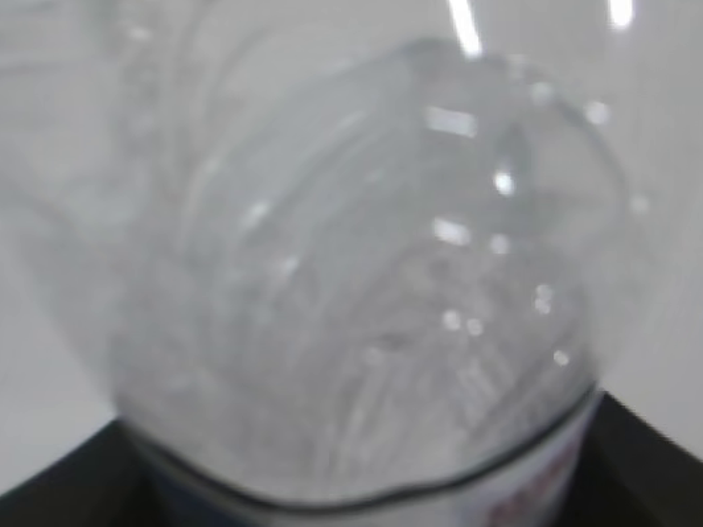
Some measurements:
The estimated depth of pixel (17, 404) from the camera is 350 millimeters.
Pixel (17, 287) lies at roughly 338 millimeters from the camera.
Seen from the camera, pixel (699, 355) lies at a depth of 293 millimeters.
